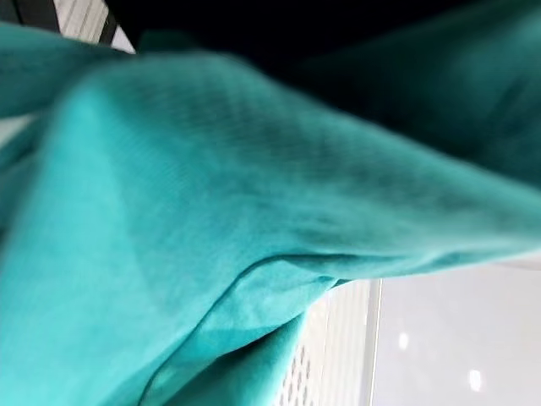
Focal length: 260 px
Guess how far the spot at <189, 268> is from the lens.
6.2 cm
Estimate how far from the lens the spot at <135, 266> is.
5.8 cm
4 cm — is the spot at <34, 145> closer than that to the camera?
No
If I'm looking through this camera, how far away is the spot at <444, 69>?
5.1 cm
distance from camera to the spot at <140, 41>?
6.5 cm
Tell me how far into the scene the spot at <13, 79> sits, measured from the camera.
5.5 cm
